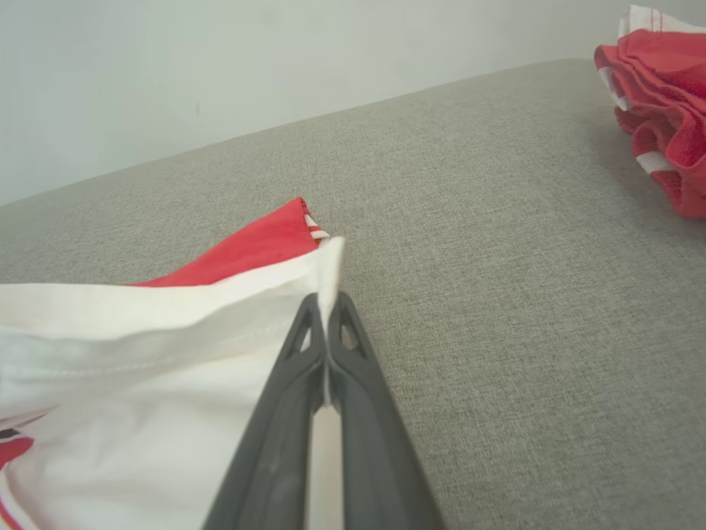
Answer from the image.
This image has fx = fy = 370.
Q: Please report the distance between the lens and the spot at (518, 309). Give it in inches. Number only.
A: 6.3
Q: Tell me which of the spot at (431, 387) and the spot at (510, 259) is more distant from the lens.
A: spot at (510, 259)
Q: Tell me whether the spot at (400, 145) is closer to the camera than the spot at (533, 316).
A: nope
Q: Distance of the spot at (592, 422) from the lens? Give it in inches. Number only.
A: 4.9
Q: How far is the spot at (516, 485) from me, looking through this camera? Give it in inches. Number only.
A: 4.5
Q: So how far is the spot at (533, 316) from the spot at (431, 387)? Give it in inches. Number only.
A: 2.1
